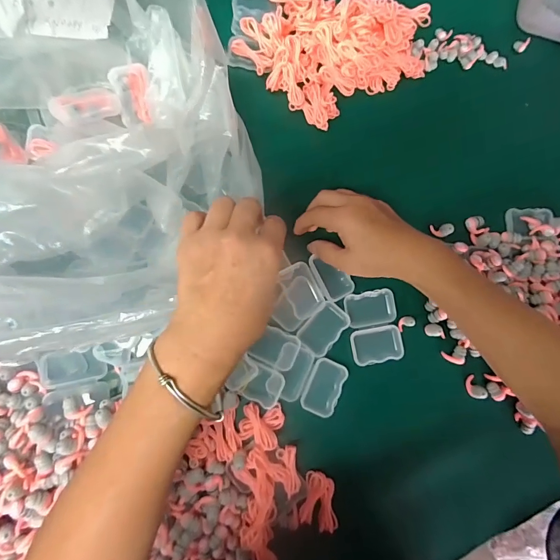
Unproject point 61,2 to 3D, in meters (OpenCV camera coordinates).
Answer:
(-0.175, -0.224, 0.278)

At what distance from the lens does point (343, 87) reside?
0.417m

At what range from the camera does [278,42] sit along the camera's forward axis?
0.389 meters

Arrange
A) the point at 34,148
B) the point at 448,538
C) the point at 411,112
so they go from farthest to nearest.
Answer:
the point at 411,112
the point at 448,538
the point at 34,148

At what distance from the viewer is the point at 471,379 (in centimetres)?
42.0

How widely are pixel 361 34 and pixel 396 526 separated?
544 mm

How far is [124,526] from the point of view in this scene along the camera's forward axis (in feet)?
0.714

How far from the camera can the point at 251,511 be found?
0.369 meters

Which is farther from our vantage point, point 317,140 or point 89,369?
point 317,140

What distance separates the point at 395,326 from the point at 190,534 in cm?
28.5

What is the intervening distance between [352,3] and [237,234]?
0.332 metres

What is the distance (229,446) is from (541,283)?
0.380 meters

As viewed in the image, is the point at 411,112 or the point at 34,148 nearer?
the point at 34,148

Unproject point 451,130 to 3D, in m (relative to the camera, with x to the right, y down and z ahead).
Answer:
(0.219, -0.192, 0.459)

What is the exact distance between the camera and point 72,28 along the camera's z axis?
29.9cm

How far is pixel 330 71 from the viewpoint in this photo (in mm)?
406

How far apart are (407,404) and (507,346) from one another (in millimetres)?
163

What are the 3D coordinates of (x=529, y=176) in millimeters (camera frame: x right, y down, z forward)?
(316, -133, 460)

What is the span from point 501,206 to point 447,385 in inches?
9.40

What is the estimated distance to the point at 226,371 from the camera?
242 millimetres

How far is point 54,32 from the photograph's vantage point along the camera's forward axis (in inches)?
11.53

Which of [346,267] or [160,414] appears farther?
[346,267]

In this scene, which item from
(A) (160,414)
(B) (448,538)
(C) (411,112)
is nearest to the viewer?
(A) (160,414)
